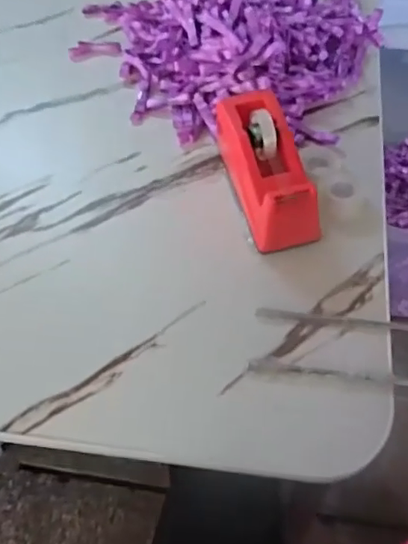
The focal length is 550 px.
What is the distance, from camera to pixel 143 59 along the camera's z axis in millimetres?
666

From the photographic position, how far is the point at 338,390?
1.426 ft

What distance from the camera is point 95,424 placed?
1.417 feet

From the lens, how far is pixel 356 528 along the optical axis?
105.3cm

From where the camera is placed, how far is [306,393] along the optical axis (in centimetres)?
43.5

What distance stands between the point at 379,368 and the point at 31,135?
1.436 feet

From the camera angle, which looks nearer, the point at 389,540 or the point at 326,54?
the point at 326,54

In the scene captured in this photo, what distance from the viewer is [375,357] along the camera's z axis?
1.467 feet

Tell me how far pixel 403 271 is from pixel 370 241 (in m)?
0.43

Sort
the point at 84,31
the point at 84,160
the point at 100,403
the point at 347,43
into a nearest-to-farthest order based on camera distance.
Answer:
the point at 100,403 < the point at 84,160 < the point at 347,43 < the point at 84,31

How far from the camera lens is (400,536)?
1.05 meters

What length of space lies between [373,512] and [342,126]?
2.624ft

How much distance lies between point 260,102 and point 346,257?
173 mm

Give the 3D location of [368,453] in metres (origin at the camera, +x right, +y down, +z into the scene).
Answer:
(0.123, 0.135, 0.412)

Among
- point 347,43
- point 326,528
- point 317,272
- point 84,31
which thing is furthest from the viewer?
point 326,528

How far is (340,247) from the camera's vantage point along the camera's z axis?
511 millimetres

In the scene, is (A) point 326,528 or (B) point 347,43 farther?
(A) point 326,528

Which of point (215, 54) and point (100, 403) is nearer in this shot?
point (100, 403)

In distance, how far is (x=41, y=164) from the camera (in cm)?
58.6

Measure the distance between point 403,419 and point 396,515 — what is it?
181 mm

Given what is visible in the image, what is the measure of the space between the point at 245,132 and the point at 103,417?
0.28m

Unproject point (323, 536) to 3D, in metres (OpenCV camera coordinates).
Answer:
(0.226, 0.494, 1.043)

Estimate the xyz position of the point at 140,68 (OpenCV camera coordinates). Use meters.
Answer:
(-0.076, -0.244, 0.661)
